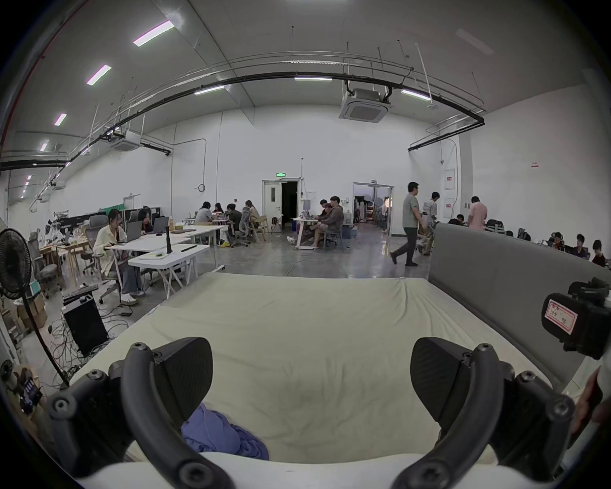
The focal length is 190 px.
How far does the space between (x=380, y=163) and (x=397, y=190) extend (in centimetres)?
131.4

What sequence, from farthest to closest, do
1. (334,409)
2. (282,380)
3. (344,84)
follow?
(344,84) > (282,380) > (334,409)

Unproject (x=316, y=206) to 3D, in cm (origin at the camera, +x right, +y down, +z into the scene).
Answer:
(44.0, -146.7, 721.8)

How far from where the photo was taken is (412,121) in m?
6.20

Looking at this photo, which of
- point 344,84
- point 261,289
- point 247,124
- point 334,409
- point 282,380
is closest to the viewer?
point 334,409

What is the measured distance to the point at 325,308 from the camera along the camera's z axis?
1.05 meters

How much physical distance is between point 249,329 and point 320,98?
25.792ft

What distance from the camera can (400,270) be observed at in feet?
11.00

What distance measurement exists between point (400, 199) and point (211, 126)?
869.5 cm

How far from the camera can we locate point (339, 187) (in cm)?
703.7

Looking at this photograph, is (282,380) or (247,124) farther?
(247,124)

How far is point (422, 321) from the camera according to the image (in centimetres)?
85.2

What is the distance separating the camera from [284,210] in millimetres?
7566

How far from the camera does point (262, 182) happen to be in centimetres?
706.9

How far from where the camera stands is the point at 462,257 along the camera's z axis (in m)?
1.02

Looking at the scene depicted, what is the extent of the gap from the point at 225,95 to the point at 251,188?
3.90 metres

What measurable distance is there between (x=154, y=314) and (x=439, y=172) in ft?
31.62

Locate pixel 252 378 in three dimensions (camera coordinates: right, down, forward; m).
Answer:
(-0.191, 0.471, 0.541)

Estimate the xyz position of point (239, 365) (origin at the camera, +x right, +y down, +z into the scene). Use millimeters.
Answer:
(-252, 457, 594)

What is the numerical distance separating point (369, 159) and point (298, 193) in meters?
3.14

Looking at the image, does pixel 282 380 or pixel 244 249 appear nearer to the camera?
pixel 282 380

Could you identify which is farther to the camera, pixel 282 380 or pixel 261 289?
pixel 261 289

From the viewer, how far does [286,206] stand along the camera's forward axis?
7.52 meters
